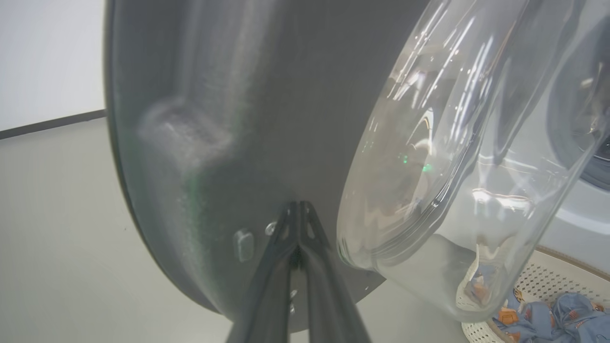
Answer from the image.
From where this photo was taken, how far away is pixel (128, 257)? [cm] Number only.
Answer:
60.4
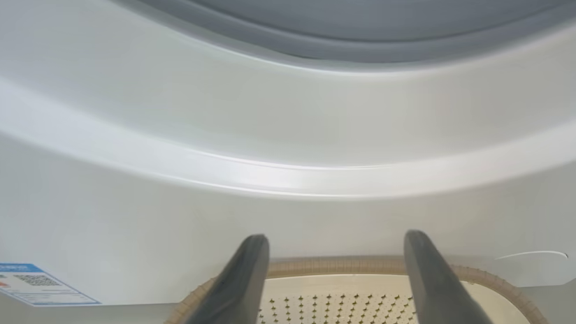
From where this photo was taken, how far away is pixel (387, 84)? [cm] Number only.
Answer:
15.2
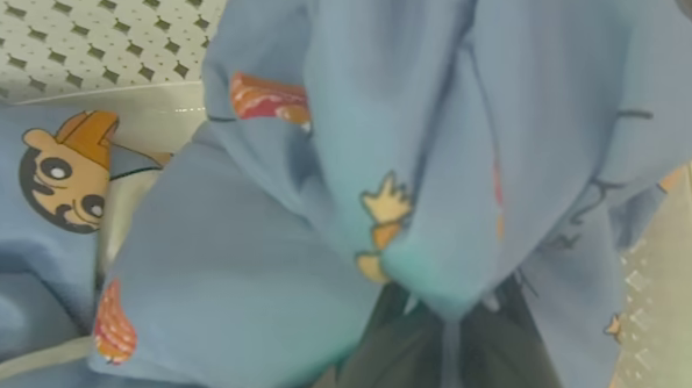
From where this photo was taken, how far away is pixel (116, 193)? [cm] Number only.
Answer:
21.9
